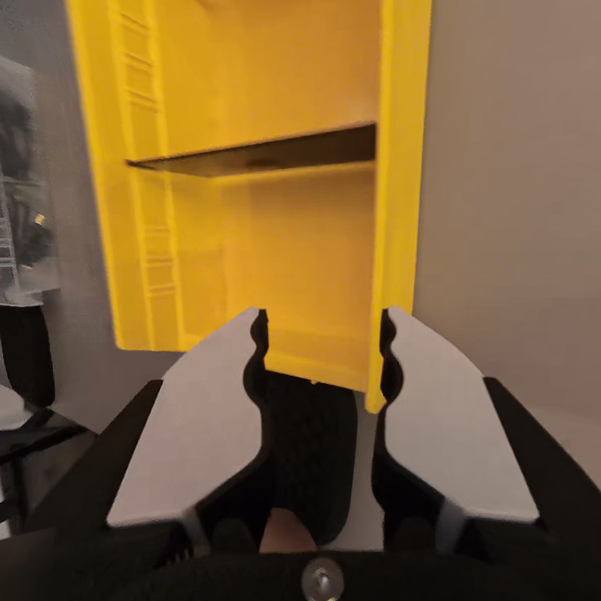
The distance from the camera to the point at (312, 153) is 25 centimetres.
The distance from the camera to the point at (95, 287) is 49 centimetres.
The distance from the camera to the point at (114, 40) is 27 centimetres.
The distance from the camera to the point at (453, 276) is 24 centimetres.
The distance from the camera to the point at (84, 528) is 6 centimetres.
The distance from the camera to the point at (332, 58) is 26 centimetres.
